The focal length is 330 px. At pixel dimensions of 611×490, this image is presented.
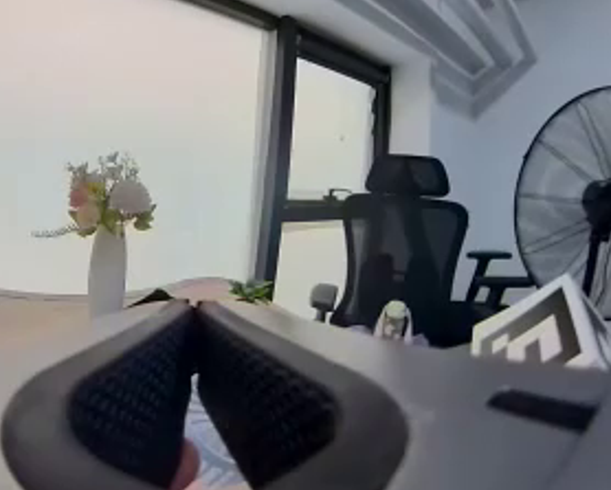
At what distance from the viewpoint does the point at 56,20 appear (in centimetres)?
67.8

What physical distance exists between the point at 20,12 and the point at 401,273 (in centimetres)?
173.1

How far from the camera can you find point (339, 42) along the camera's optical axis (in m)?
1.565

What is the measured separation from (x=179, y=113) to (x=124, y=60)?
0.291 metres

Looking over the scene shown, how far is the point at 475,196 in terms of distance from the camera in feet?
8.777

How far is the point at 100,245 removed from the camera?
54.2cm

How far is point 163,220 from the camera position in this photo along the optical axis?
1.173 m

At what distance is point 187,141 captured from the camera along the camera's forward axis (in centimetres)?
116.3

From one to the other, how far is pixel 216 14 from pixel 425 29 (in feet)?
4.267

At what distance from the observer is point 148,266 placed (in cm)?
117.5

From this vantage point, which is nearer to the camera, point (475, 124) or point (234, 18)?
point (234, 18)

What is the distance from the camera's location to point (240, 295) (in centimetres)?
72.9

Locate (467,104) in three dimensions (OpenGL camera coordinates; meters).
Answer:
(1.295, 0.982, -2.441)

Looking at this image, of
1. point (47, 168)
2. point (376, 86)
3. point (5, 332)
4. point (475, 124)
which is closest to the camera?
point (5, 332)

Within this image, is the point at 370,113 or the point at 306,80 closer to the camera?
the point at 306,80

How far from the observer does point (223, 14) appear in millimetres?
1101

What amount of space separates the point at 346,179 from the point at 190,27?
1178 mm

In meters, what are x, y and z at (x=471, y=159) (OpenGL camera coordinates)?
(1.330, 0.597, -2.614)

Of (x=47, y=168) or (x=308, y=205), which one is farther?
(x=308, y=205)

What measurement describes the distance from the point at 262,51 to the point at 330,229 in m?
0.994

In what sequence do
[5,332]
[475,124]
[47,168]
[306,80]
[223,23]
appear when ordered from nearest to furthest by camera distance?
1. [5,332]
2. [47,168]
3. [223,23]
4. [306,80]
5. [475,124]

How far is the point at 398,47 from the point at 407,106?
0.405 metres

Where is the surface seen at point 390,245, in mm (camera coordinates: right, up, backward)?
(353, -6, -1477)
